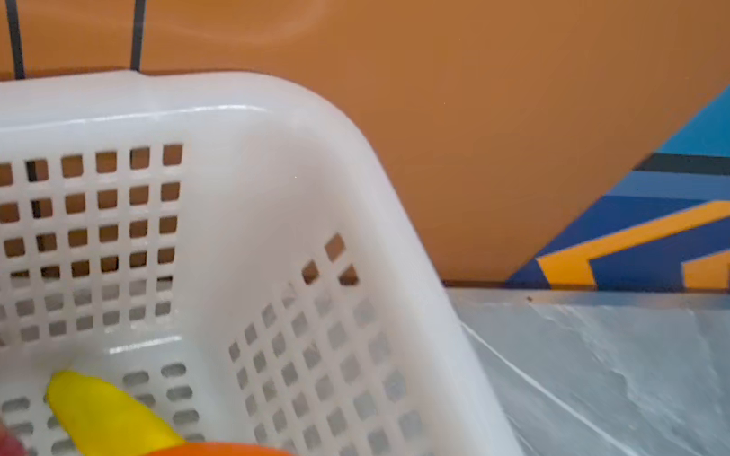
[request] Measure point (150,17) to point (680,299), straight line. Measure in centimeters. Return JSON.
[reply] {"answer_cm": 31.1}
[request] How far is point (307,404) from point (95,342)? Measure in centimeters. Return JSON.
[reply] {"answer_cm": 8.2}
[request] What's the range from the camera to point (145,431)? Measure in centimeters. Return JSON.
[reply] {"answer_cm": 18.4}
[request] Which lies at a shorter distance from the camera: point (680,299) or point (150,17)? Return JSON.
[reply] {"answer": "point (150,17)"}
